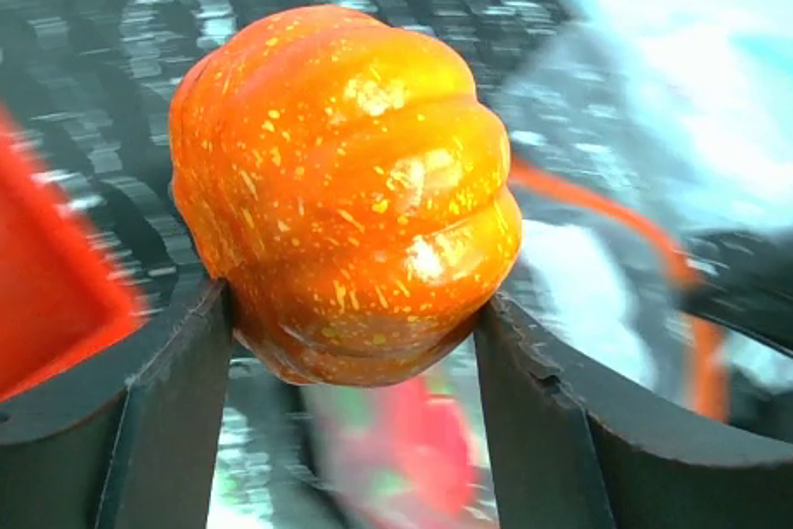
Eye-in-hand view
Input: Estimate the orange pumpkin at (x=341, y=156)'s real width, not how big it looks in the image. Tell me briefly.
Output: About 6.9 centimeters across.
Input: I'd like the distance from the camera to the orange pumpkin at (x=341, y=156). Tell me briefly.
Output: Approximately 11.2 centimeters.
